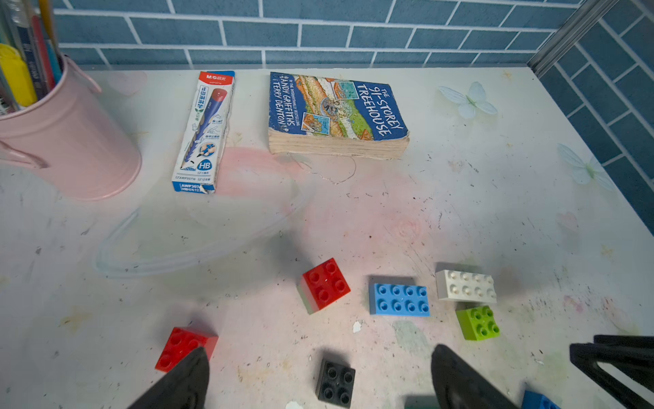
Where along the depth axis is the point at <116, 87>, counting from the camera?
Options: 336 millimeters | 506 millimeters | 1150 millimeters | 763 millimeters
336 millimeters
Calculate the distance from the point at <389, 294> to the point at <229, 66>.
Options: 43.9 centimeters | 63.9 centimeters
43.9 centimeters
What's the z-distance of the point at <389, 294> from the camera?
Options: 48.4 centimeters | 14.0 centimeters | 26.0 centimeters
26.0 centimeters
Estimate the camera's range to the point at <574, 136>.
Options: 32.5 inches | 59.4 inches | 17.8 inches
17.8 inches
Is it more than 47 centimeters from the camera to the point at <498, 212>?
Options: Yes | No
No
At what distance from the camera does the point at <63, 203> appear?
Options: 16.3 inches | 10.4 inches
10.4 inches
